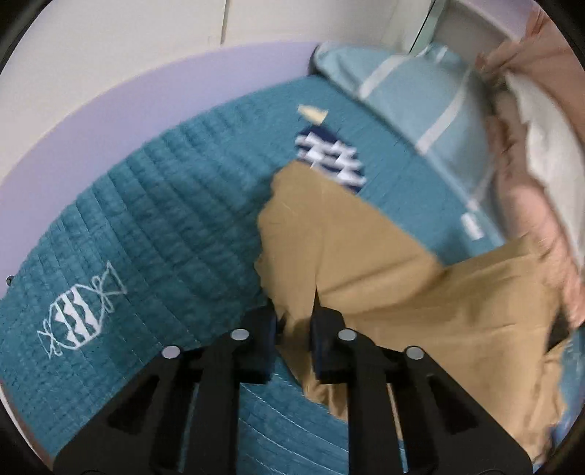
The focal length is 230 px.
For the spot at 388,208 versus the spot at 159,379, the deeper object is the spot at 388,208.
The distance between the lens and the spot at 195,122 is 17.2 cm.
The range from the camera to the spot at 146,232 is 12.4 cm.
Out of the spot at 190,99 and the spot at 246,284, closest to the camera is the spot at 246,284.
